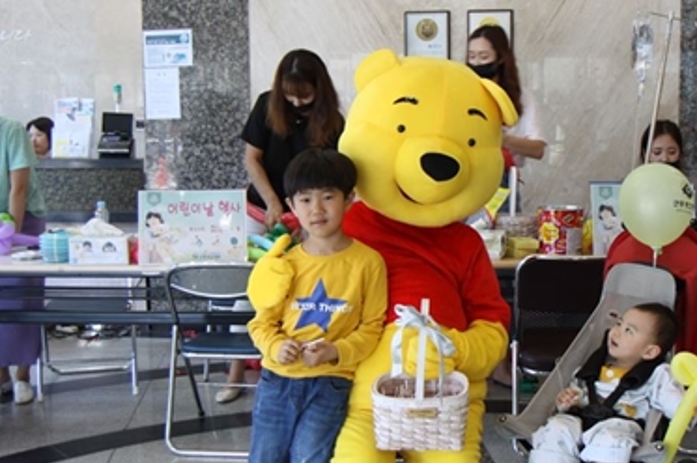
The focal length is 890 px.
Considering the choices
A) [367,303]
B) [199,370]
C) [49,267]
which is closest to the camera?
[367,303]

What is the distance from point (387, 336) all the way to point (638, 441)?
73 centimetres

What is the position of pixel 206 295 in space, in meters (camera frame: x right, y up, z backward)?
(-0.54, -0.24, -3.40)

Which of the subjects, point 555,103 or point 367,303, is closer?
point 367,303

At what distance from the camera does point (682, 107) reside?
5189mm

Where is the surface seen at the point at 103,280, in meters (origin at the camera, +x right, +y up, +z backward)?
(-1.55, -0.31, -5.73)

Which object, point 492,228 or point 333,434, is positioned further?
point 492,228

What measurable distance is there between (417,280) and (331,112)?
153 centimetres

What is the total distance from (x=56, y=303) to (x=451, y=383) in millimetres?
3239

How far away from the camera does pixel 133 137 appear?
22.0 feet

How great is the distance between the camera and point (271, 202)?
3.94 m

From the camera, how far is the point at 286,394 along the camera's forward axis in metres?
2.28

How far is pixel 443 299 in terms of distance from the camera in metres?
2.25

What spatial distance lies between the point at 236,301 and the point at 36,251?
969 mm

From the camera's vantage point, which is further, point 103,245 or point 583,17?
point 583,17

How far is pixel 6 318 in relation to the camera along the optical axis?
4086 millimetres

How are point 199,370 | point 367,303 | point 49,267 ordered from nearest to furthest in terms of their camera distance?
point 367,303
point 49,267
point 199,370

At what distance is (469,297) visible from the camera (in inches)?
91.4

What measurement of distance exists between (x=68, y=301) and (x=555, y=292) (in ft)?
7.59

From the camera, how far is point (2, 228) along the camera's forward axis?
412 centimetres

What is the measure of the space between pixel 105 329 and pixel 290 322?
3860mm

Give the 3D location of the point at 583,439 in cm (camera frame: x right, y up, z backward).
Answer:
(62, -54, -231)

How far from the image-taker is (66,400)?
4.37 meters
